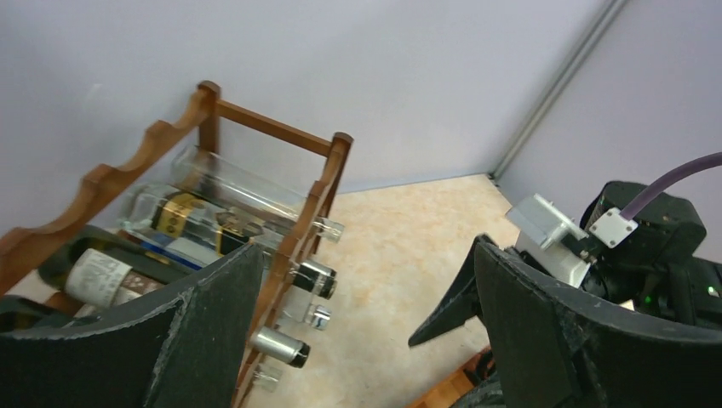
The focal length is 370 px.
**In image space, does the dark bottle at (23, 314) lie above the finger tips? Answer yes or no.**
no

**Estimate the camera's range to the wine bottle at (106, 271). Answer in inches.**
14.5 in

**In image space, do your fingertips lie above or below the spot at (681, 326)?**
above

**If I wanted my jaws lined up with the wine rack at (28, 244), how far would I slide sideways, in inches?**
10.7 in left

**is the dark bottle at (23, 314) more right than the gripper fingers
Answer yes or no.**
no

